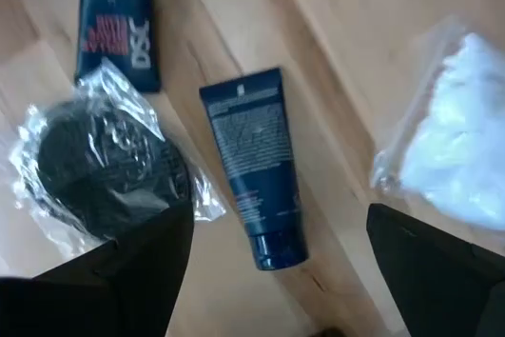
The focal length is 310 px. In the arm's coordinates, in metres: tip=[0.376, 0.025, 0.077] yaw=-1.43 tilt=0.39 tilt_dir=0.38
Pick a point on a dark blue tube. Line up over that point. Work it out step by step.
Dark blue tube: pixel (254, 166)
Going straight down, the gripper lands at: (283, 210)
Gap right in the picture ≈ -0.014 m
Gap up in the picture ≈ 0.021 m
Picture right, in the arm's axes = (cos(yaw), sin(yaw)) = (cos(-1.43), sin(-1.43)) = (0.140, -0.990)
Picture up, in the arm's axes = (-sin(yaw), cos(yaw)) = (0.990, 0.140)
Move = gap right × picture right + gap up × picture up = -0.014 × (0.140, -0.990) + 0.021 × (0.990, 0.140) = (0.019, 0.017) m
Target = tip + move = (0.376, 0.025) + (0.019, 0.017) = (0.395, 0.042) m
Length of the move = √(0.019² + 0.017²) = 0.025 m
Lined up already (within 0.02 m)? 0.025 ≥ 0.02, so no
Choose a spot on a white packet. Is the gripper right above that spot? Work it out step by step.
White packet: pixel (480, 157)
Going straight down, the gripper lands at: (283, 210)
Gap right in the picture ≈ 0.099 m
Gap up in the picture ≈ 0.025 m
Picture right, in the arm's axes = (cos(yaw), sin(yaw)) = (cos(-1.43), sin(-1.43)) = (0.140, -0.990)
Picture up, in the arm's axes = (-sin(yaw), cos(yaw)) = (0.990, 0.140)
Move = gap right × picture right + gap up × picture up = 0.099 × (0.140, -0.990) + 0.025 × (0.990, 0.140) = (0.039, -0.095) m
Target = tip + move = (0.376, 0.025) + (0.039, -0.095) = (0.415, -0.070) m
Length of the move = √(0.039² + (-0.095)²) = 0.103 m
Lined up (within 0.02 m)? 0.103 ≥ 0.02, so no
